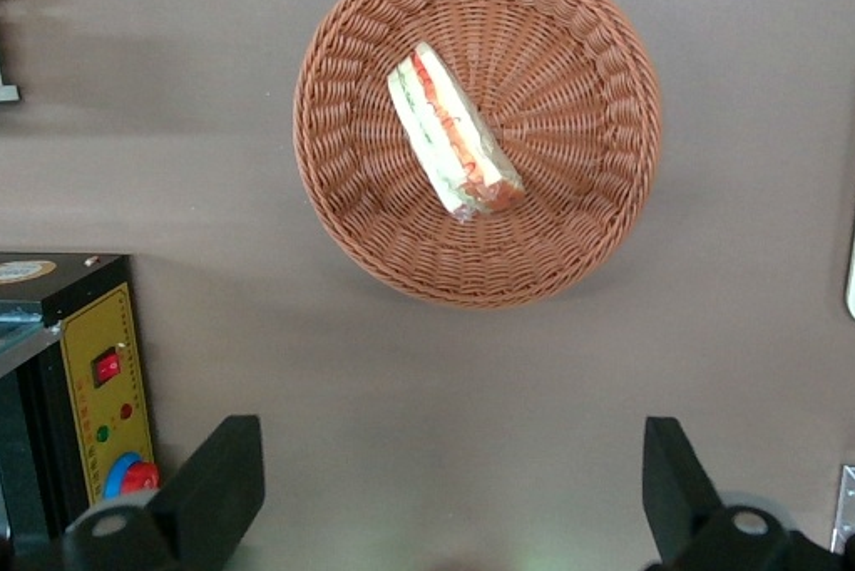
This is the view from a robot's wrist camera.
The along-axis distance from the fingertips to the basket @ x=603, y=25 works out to 37.3 cm.
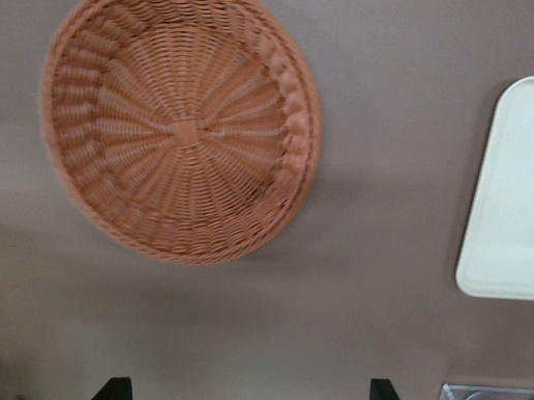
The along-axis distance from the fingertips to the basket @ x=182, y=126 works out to 32.7 cm.
